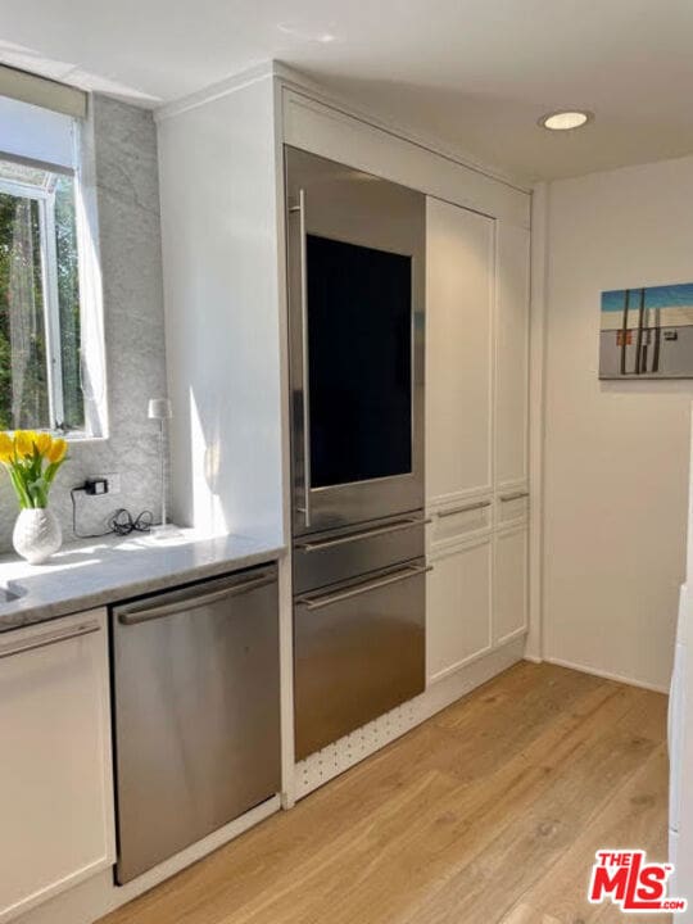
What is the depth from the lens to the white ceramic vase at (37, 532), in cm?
212.7
